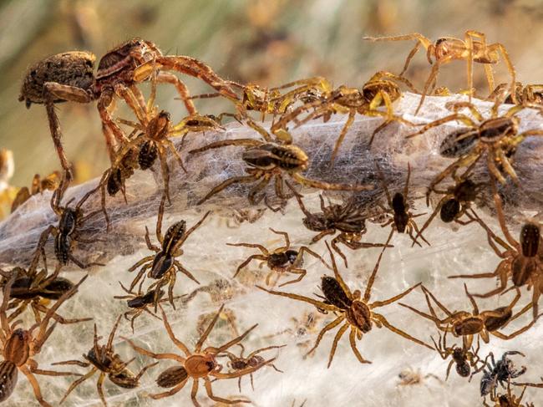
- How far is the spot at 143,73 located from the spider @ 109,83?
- 0.005 m.
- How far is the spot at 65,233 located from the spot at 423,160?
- 0.038 m.
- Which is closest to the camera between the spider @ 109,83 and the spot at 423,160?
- The spot at 423,160.
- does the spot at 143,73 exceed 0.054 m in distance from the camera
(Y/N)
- Y.
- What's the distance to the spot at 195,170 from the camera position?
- 0.104 m.
